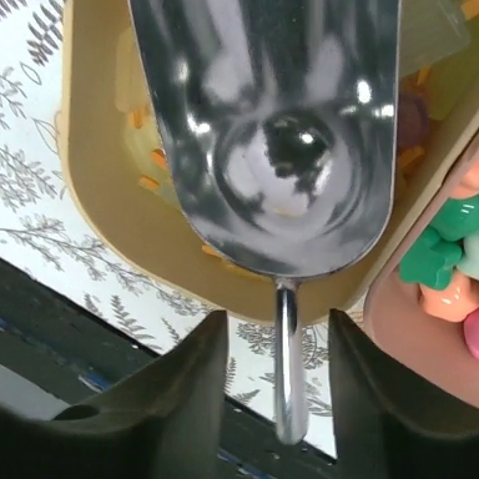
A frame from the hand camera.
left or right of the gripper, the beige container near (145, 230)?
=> Confirmed: left.
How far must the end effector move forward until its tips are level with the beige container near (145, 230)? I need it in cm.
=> Something like 4 centimeters.
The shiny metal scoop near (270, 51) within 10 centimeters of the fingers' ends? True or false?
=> True.
